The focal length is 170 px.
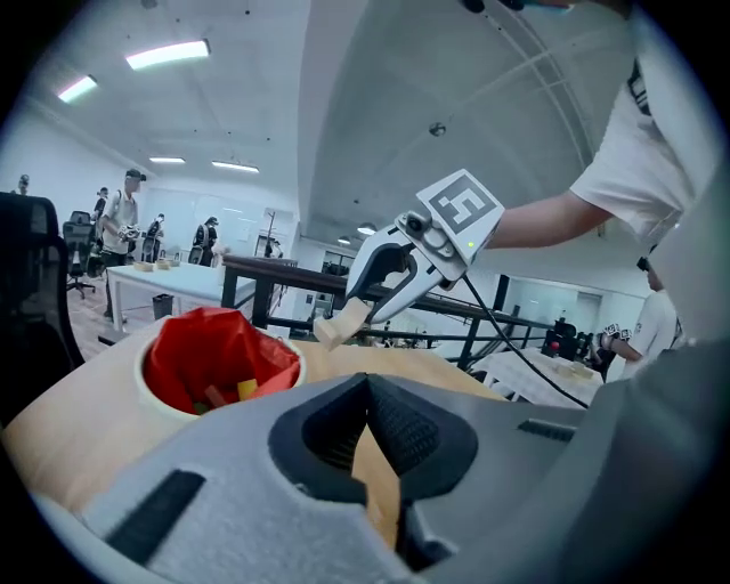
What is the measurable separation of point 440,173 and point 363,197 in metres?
2.282

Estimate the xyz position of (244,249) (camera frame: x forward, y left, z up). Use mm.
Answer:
(4092, 3274, 1065)

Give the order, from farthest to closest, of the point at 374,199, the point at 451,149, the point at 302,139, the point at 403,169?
the point at 374,199
the point at 403,169
the point at 451,149
the point at 302,139

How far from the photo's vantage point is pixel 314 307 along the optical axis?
23.881ft

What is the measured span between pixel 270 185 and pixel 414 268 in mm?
5397

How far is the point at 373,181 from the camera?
12.211 feet

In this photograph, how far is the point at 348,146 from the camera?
271.7 cm

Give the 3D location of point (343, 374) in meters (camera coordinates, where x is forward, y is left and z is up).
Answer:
(0.487, 0.063, -0.263)

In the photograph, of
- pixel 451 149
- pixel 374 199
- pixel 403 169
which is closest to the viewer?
pixel 451 149

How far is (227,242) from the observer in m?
3.861

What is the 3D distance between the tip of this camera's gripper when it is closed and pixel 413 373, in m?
0.565

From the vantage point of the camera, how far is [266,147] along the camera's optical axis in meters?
3.078

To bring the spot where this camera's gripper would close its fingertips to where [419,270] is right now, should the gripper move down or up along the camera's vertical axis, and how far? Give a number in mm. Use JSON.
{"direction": "up", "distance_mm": 73}

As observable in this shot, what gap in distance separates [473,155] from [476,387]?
3.371m

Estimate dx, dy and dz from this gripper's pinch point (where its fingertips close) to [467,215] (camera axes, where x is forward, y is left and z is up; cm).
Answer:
(3.9, -9.3, 12.6)

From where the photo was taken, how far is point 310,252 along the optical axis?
6.591 m

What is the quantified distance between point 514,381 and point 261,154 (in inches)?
225.57

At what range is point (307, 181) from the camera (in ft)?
7.040

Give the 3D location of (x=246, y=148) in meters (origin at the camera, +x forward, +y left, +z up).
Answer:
(3.006, 2.864, 3.399)

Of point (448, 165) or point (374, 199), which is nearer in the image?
point (448, 165)

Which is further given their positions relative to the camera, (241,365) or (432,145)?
(432,145)

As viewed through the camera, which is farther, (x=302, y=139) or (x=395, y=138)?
(x=395, y=138)

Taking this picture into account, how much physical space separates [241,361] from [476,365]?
1340 mm

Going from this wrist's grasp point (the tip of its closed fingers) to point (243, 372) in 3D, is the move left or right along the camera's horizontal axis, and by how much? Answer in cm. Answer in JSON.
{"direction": "left", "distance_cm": 17.2}

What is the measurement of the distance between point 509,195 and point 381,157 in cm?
276.5

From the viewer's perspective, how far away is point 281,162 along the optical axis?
351.6 cm

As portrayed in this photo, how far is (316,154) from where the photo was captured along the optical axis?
4.867 feet
